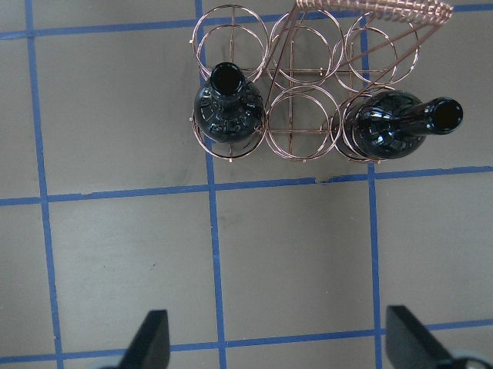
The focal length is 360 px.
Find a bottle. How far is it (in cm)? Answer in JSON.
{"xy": [228, 109], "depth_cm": 32.0}
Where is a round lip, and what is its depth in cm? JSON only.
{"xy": [229, 69], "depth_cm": 26.7}
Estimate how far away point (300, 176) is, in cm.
52.9
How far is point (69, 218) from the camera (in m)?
0.523
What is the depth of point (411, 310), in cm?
54.5
